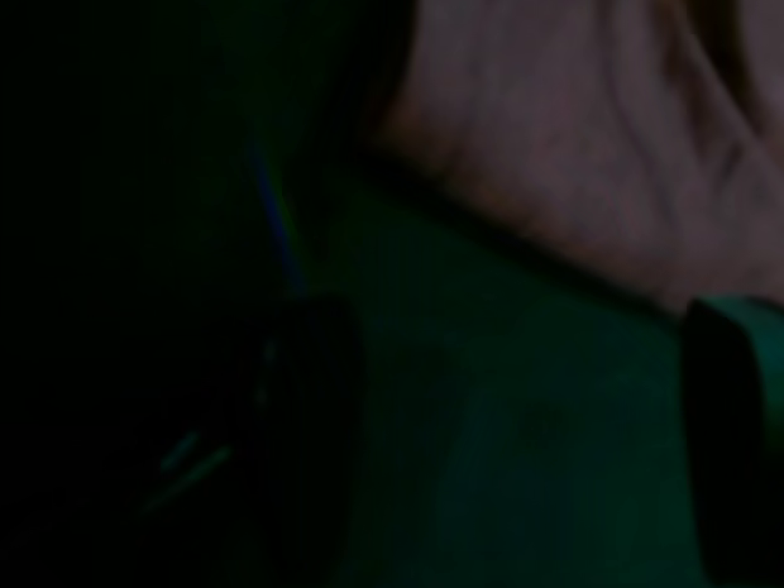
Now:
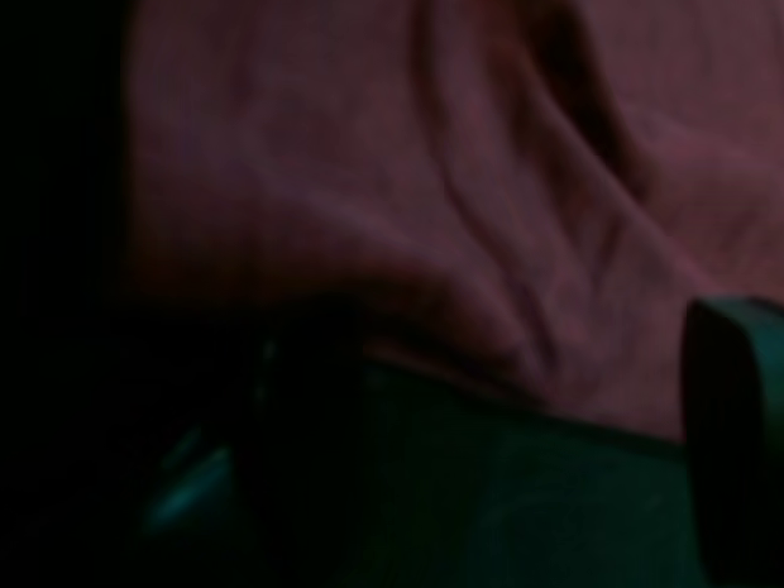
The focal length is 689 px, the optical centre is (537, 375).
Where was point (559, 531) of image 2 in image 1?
[650, 414]
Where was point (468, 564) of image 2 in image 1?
[580, 420]
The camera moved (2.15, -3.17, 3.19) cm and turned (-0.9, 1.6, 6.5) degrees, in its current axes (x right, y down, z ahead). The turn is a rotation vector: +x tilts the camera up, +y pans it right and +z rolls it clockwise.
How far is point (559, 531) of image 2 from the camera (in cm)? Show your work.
Match in image 1: (650, 414)
Lens distortion: small
Corrected for the turn = (650, 414) rotated by (0.9, -1.6, -6.5) degrees = (633, 391)
Shift in y = 391 - 531 = -140 px
Pixels from centre = 391 - 375 = 16 px
Depth = (focal length * move down - pixels from centre * move ahead) / shift = (689 * (-3.17) - 16 * 3.19) / (-140) = (-2184.13 - 51.04) / (-140) = -2235.17 / (-140) = 16.0 cm
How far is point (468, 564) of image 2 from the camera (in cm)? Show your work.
Match in image 1: (580, 420)
Lens distortion: small
Corrected for the turn = (580, 420) rotated by (0.9, -1.6, -6.5) degrees = (565, 405)
Shift in y = 405 - 564 = -159 px
Pixels from centre = 405 - 375 = 30 px
Depth = (focal length * move down - pixels from centre * move ahead) / shift = (689 * (-3.17) - 30 * 3.19) / (-159) = (-2184.13 - 95.7) / (-159) = -2279.83 / (-159) = 14.3 cm
